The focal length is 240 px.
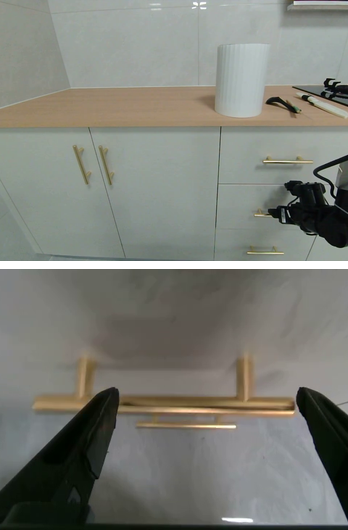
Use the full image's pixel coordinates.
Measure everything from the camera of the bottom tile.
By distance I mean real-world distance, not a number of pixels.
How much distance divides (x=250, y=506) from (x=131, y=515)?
0.289m

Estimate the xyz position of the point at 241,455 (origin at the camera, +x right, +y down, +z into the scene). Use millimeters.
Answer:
(168, 137, 576)

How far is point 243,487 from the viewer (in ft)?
1.854

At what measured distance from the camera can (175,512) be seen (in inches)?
22.64

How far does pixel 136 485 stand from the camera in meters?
0.592

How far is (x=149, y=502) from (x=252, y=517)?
24.7 centimetres

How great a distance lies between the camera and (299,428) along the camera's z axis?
56.5cm

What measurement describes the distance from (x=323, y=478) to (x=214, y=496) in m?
0.270

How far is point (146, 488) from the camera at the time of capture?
58.9cm

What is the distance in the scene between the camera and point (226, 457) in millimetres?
580

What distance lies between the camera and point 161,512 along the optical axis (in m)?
0.579

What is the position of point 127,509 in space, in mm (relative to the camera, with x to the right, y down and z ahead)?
(-111, 267, 587)

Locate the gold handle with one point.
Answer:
[164,402]

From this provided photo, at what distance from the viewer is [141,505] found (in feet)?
1.920

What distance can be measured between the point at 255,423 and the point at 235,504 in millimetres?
201
